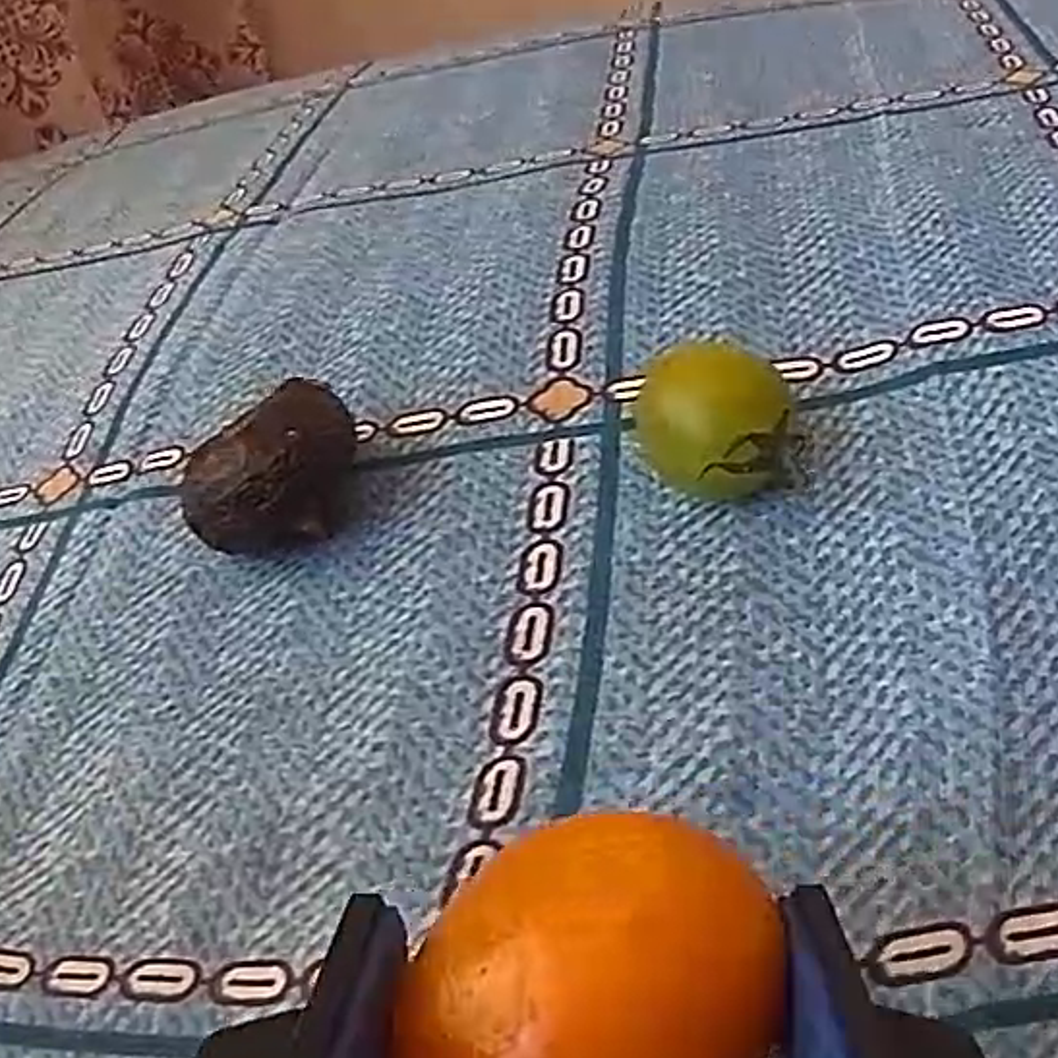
the green tomato seen at column 710, row 420 distance to camera (cm)	19.9
3D distance between the dark wrinkled fruit seen at column 271, row 492 and the smaller smooth orange fruit seen at column 590, row 1029 (cm)	14.3
the dark wrinkled fruit seen at column 271, row 492 camera depth (cm)	21.5
